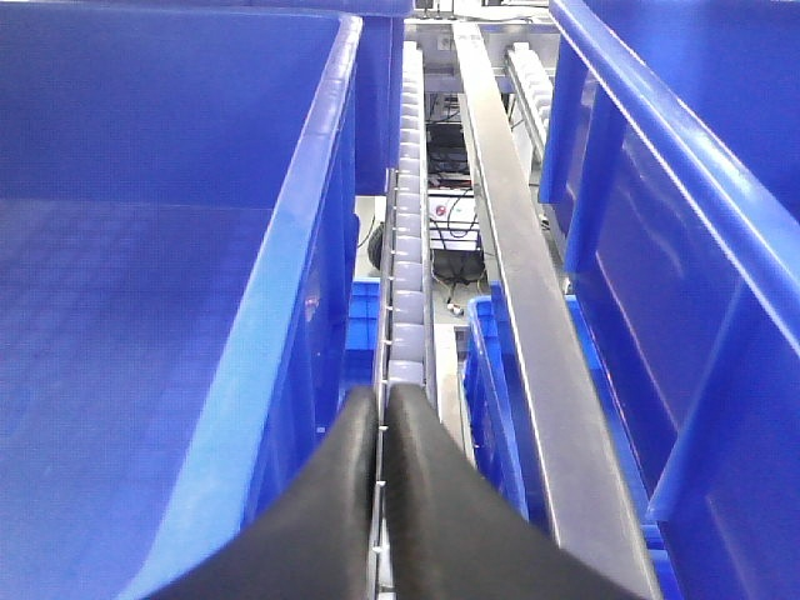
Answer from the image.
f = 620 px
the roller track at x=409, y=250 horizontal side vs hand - right
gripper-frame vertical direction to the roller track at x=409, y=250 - down
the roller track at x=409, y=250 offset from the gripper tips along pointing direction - 37.3 cm
